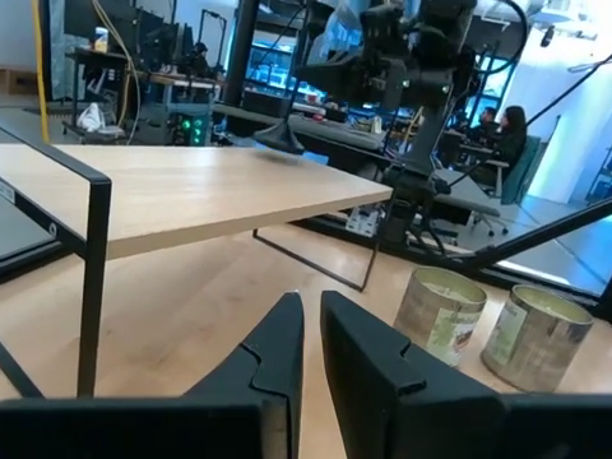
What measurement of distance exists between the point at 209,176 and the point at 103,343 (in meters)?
0.17

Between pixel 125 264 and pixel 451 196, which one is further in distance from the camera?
pixel 451 196

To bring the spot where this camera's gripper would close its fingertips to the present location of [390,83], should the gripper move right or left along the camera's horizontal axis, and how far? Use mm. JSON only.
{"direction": "right", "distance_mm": 96}

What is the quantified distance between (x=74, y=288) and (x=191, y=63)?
4.08 metres

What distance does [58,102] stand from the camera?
4097 mm

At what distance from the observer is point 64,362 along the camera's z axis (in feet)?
1.02

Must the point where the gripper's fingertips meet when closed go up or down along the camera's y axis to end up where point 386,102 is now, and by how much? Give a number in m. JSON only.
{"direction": "up", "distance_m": 0.168}

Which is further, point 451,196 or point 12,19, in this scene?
point 12,19

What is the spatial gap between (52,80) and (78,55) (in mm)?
627

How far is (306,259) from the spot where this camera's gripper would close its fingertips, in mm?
520

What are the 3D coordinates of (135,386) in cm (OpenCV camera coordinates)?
(-13.0, 12.0, 30.3)

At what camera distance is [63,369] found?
302 mm

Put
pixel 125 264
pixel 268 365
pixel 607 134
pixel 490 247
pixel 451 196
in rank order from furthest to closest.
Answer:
pixel 607 134 > pixel 451 196 > pixel 490 247 > pixel 125 264 > pixel 268 365

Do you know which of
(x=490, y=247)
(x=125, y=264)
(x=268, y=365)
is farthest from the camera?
(x=490, y=247)

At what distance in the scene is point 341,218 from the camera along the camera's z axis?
0.81 meters

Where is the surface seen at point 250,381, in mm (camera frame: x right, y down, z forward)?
(-8, 23, 60)

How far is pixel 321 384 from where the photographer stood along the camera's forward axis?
1.198 feet

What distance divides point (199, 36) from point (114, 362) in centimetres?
420.9

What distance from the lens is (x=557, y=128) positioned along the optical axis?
13.364 feet

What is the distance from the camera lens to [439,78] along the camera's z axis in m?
0.55

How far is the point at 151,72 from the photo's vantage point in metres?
3.77

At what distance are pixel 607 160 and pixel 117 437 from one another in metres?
4.86

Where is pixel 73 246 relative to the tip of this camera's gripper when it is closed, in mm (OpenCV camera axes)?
(-115, -12, 83)

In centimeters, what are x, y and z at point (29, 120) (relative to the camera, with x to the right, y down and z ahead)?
(-273.4, -108.3, 384.5)

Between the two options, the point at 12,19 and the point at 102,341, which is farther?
the point at 12,19

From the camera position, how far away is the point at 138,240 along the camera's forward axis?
223 millimetres

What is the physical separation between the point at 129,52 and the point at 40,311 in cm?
386.3
